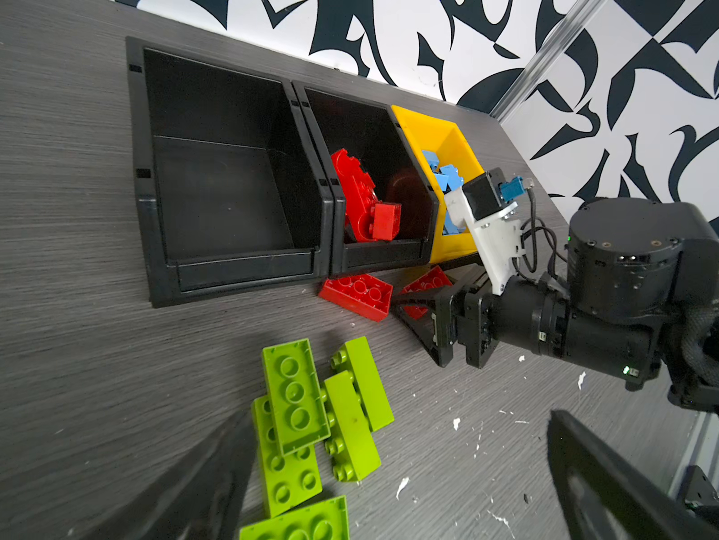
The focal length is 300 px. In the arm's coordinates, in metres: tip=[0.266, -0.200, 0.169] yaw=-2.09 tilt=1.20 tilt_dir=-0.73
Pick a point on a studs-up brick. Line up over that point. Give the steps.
Studs-up brick: at (289, 473)
Where the gripper would land: (288, 478)
Offset right in the picture ≈ 0.001 m
Offset up in the picture ≈ 0.003 m
Picture right, in the arm's axes = (cos(yaw), sin(yaw)) = (cos(-2.09), sin(-2.09)) = (-0.496, -0.868)
Picture up, in the arm's axes = (-sin(yaw), cos(yaw)) = (0.868, -0.496)
Move = offset right × picture right + offset up × picture up = 0.001 × (-0.496, -0.868) + 0.003 × (0.868, -0.496) = (0.002, -0.002) m
New position = tip + move = (0.266, -0.200) + (0.002, -0.002) = (0.268, -0.202) m
Distance to move = √(0.002² + (-0.002)²) = 0.003 m
Lined up before the move (within 0.02 m)? 0.003 < 0.02, so yes
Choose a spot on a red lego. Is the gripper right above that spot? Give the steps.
Red lego: at (361, 293)
Where the gripper would land: (288, 478)
Offset right in the picture ≈ 0.037 m
Offset up in the picture ≈ 0.134 m
Picture right, in the arm's axes = (cos(yaw), sin(yaw)) = (cos(-2.09), sin(-2.09)) = (-0.496, -0.868)
Picture up, in the arm's axes = (-sin(yaw), cos(yaw)) = (0.868, -0.496)
Move = offset right × picture right + offset up × picture up = 0.037 × (-0.496, -0.868) + 0.134 × (0.868, -0.496) = (0.098, -0.099) m
New position = tip + move = (0.266, -0.200) + (0.098, -0.099) = (0.364, -0.299) m
Distance to move = √(0.098² + (-0.099)²) = 0.139 m
Lined up (within 0.02 m)? 0.139 ≥ 0.02, so no
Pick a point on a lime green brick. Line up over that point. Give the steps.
Lime green brick: at (355, 361)
Where the gripper would land: (288, 478)
Offset right in the picture ≈ 0.033 m
Offset up in the picture ≈ 0.071 m
Picture right, in the arm's axes = (cos(yaw), sin(yaw)) = (cos(-2.09), sin(-2.09)) = (-0.496, -0.868)
Picture up, in the arm's axes = (-sin(yaw), cos(yaw)) = (0.868, -0.496)
Move = offset right × picture right + offset up × picture up = 0.033 × (-0.496, -0.868) + 0.071 × (0.868, -0.496) = (0.045, -0.064) m
New position = tip + move = (0.266, -0.200) + (0.045, -0.064) = (0.311, -0.264) m
Distance to move = √(0.045² + (-0.064)²) = 0.078 m
Lined up before the move (within 0.02 m)? 0.078 ≥ 0.02, so no
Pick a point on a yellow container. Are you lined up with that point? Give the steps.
Yellow container: at (436, 136)
Where the gripper would land: (288, 478)
Offset right in the picture ≈ 0.117 m
Offset up in the picture ≈ 0.385 m
Picture right, in the arm's axes = (cos(yaw), sin(yaw)) = (cos(-2.09), sin(-2.09)) = (-0.496, -0.868)
Picture up, in the arm's axes = (-sin(yaw), cos(yaw)) = (0.868, -0.496)
Move = offset right × picture right + offset up × picture up = 0.117 × (-0.496, -0.868) + 0.385 × (0.868, -0.496) = (0.276, -0.293) m
New position = tip + move = (0.266, -0.200) + (0.276, -0.293) = (0.542, -0.493) m
Distance to move = √(0.276² + (-0.293)²) = 0.403 m
Lined up (within 0.02 m)? 0.403 ≥ 0.02, so no
